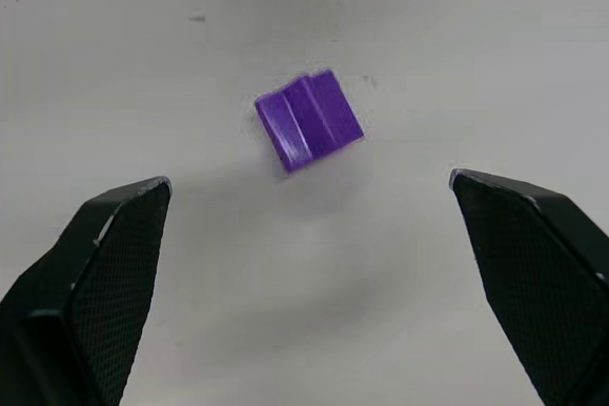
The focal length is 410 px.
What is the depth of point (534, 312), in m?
0.071
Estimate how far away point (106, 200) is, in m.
0.075
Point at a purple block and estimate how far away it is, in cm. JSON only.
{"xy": [308, 120], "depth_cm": 14.5}
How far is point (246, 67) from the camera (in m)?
0.161
